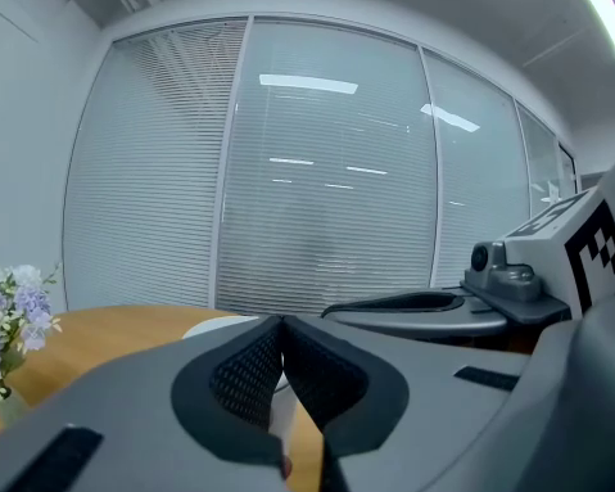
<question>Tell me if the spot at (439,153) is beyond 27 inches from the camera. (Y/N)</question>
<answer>Y</answer>
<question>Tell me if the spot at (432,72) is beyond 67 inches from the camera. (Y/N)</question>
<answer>N</answer>
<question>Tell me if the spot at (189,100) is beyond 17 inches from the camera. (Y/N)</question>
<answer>Y</answer>
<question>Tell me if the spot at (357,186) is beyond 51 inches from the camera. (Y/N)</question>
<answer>N</answer>
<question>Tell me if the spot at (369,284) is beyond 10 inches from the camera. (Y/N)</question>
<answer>Y</answer>
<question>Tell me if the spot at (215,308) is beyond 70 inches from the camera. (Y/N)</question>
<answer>N</answer>
